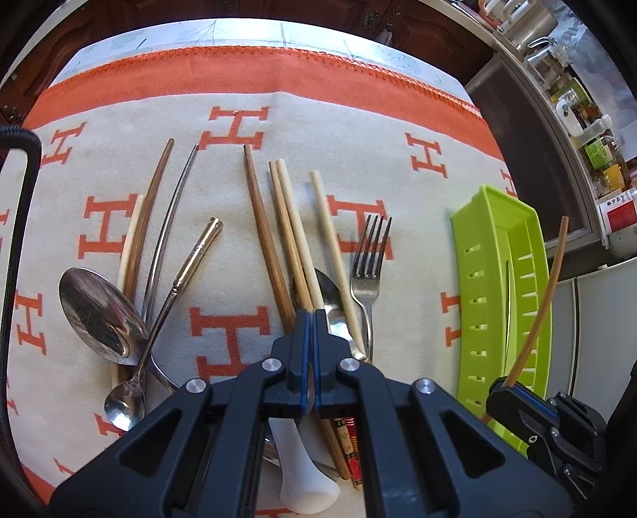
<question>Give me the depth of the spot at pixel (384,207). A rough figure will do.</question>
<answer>7 in</answer>
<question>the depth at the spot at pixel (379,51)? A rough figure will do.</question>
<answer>10 in</answer>
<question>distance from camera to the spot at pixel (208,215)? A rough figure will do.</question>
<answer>6 in</answer>
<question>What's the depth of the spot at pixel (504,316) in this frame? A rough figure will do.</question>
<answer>5 in</answer>
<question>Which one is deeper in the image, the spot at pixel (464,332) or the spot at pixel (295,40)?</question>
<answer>the spot at pixel (295,40)</answer>
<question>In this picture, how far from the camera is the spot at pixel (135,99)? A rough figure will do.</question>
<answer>6 in</answer>
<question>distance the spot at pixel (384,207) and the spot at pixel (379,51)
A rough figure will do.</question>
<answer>11 in</answer>
